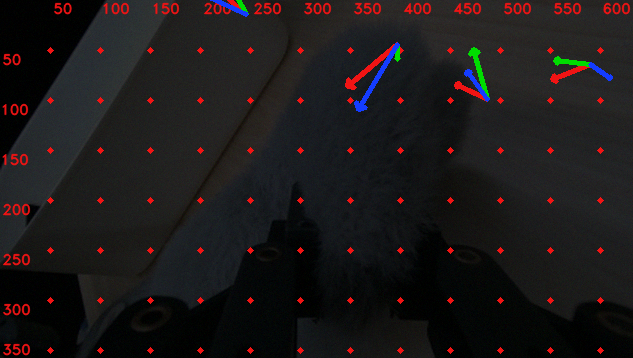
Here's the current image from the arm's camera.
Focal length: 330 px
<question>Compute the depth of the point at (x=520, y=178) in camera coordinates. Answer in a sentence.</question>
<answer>The point at (x=520, y=178) has a depth from the camera of 13.9 cm.</answer>
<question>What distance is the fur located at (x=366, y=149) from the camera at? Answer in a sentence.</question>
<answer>The distance from the camera to the fur located at (x=366, y=149) is 7.7 cm.</answer>
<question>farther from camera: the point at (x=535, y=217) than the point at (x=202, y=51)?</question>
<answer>No</answer>
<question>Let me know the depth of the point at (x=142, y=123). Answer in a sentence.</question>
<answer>The range from the camera to the point at (x=142, y=123) is 21.1 cm.</answer>
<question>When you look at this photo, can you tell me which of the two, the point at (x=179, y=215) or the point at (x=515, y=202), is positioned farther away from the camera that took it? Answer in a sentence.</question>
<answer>Looking at the point at (x=179, y=215) and the point at (x=515, y=202), the one further back is the point at (x=179, y=215).</answer>
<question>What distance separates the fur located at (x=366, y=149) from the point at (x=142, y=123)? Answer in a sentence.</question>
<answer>Taking depth into account, the fur located at (x=366, y=149) and the point at (x=142, y=123) are 18.6 cm apart.</answer>
